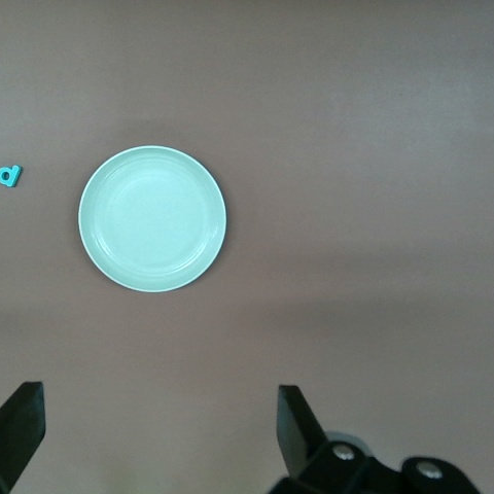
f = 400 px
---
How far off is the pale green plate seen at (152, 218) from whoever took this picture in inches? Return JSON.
{"value_in": 22.0}
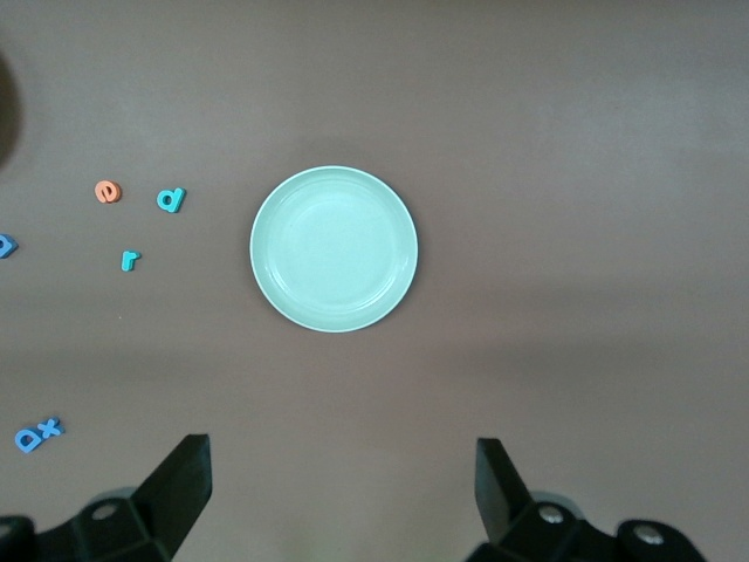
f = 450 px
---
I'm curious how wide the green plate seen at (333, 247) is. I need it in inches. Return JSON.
{"value_in": 7.8}
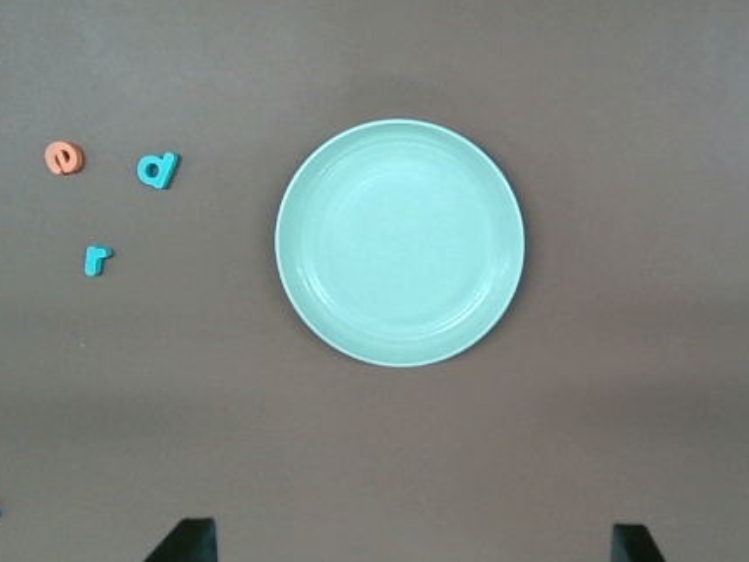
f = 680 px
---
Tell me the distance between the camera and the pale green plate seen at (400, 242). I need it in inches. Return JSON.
{"value_in": 22.0}
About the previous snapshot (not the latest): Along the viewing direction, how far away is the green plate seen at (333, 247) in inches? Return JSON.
{"value_in": 22.0}
